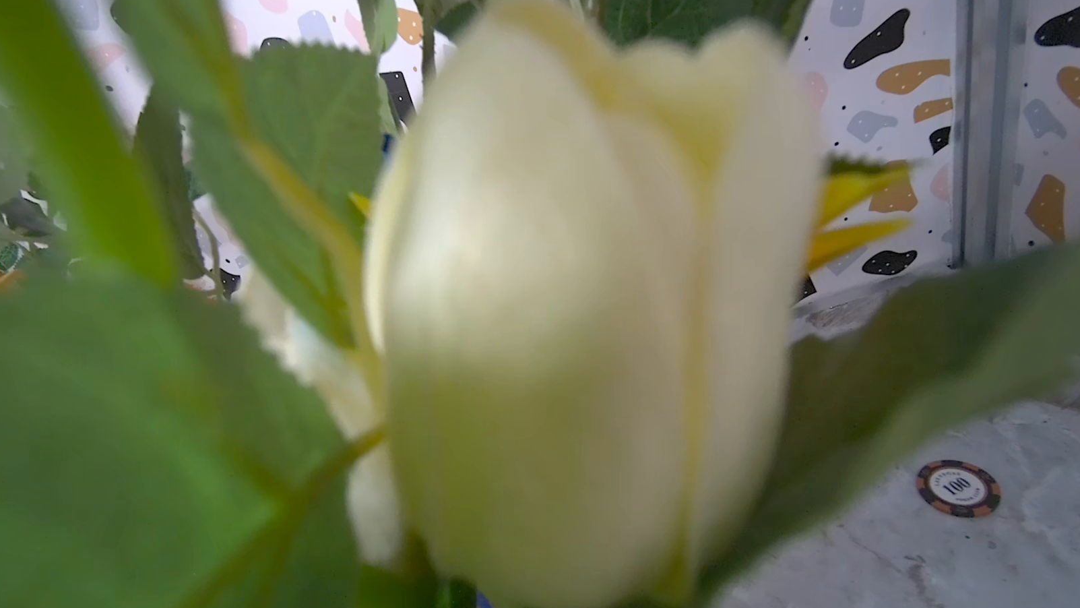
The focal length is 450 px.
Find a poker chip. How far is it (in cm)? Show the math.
Position in the image: (959, 487)
Edge pixels: (951, 515), (965, 462)
Size in the image = √((965 - 951)² + (515 - 462)²) = 55 px
True size ≈ 3.6 cm
Depth = focal length · true size / size in the image = 450 · 3.6 / 55 = 29.5 cm
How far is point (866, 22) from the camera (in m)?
0.37
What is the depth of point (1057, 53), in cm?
32.5
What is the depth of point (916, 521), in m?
0.29
